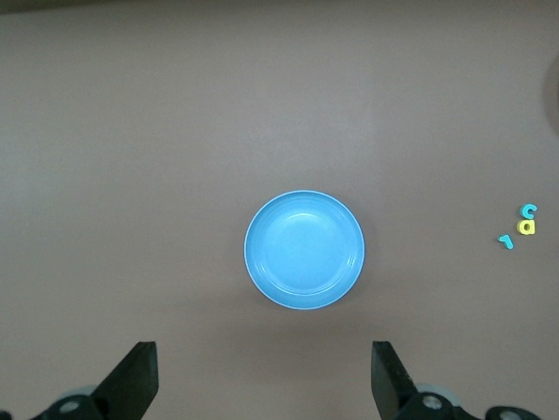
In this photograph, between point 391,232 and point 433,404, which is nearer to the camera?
point 433,404

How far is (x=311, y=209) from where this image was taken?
610mm

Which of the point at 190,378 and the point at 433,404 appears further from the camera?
the point at 190,378

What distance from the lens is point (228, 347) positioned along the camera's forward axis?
633 millimetres

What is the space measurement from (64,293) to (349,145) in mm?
563

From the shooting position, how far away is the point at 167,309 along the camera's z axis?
63.7 cm

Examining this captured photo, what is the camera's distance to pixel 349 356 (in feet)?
2.03

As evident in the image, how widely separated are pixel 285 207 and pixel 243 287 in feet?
0.52

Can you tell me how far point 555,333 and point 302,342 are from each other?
42.7cm

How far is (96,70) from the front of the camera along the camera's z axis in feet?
2.08

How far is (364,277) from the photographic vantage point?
0.61 m

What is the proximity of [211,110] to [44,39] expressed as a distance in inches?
12.55

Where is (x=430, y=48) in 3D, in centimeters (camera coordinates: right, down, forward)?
(25.2, -26.9, 59.8)

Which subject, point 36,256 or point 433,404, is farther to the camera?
point 36,256

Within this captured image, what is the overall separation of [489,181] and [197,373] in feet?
1.96

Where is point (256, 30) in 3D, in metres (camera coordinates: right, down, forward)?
(-0.038, -0.303, 0.615)

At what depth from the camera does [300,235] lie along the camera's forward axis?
2.011 feet

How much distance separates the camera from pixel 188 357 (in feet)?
2.09

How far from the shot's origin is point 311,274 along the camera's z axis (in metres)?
0.61

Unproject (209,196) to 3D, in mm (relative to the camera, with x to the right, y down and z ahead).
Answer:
(-119, -22, 627)

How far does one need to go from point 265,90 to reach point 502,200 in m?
0.44
